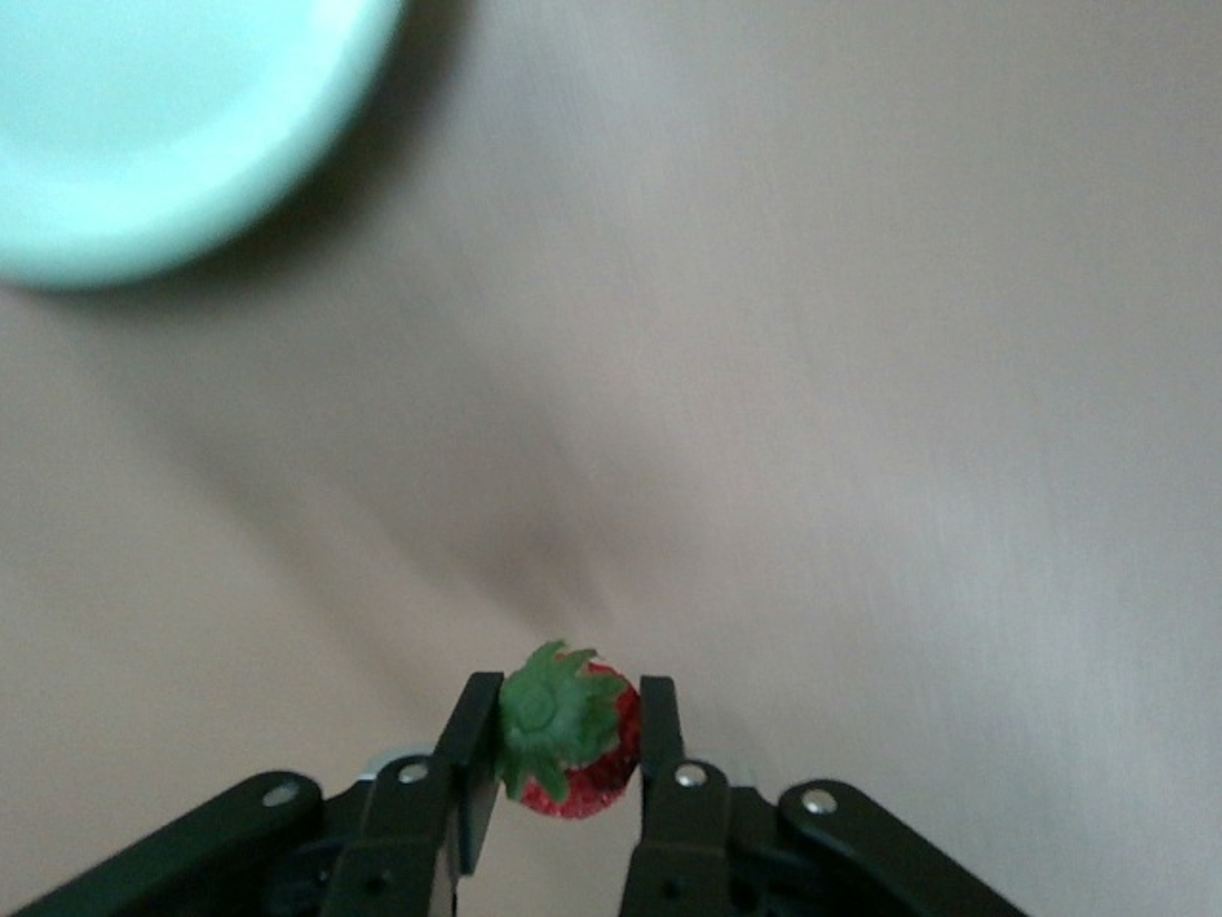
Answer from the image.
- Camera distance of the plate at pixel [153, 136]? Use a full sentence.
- The distance from the camera to the plate at pixel [153, 136] is 19.3 centimeters.
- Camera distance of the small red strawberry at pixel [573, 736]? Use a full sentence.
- The distance from the camera to the small red strawberry at pixel [573, 736] is 13.4 centimeters.
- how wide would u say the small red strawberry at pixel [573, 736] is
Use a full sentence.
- Side to side, the width of the small red strawberry at pixel [573, 736] is about 2.7 centimeters.
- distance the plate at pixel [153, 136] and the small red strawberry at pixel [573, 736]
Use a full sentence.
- The distance of the plate at pixel [153, 136] from the small red strawberry at pixel [573, 736] is about 18.7 centimeters.
